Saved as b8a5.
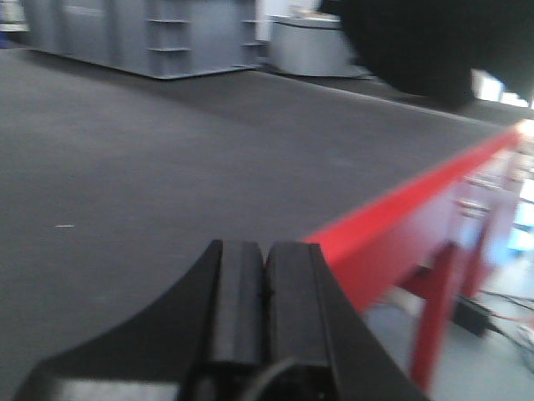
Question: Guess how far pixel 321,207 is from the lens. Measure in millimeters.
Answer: 473

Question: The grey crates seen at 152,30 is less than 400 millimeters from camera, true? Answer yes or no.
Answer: no

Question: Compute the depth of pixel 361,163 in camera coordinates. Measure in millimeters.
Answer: 618

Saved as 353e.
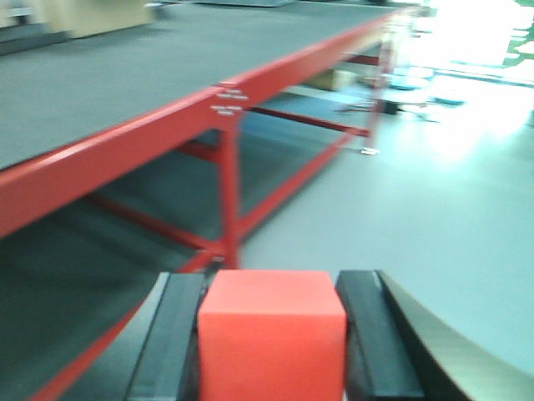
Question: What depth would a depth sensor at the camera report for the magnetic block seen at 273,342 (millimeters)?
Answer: 98

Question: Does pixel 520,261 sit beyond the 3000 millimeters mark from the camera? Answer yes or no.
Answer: no

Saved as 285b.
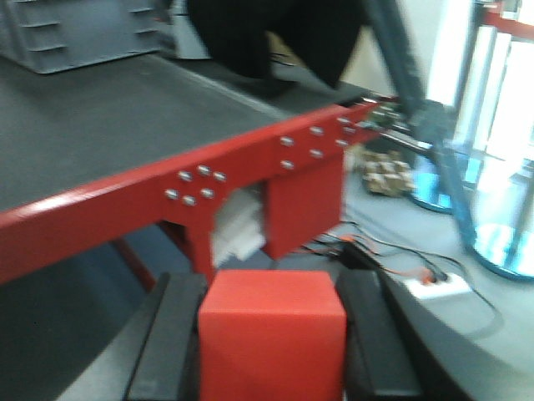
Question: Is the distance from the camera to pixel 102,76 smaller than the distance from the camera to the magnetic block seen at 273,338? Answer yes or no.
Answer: no

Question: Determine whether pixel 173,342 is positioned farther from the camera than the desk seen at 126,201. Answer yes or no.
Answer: no

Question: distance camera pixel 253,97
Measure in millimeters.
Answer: 1065

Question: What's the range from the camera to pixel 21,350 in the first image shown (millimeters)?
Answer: 253

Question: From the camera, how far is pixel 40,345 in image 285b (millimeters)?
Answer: 1372

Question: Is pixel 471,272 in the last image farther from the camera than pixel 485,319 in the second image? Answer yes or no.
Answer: yes

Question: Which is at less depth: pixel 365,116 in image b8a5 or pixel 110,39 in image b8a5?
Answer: pixel 365,116 in image b8a5

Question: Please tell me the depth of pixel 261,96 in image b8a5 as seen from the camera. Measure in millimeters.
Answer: 942

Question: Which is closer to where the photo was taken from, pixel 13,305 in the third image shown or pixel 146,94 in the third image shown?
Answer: pixel 146,94 in the third image shown

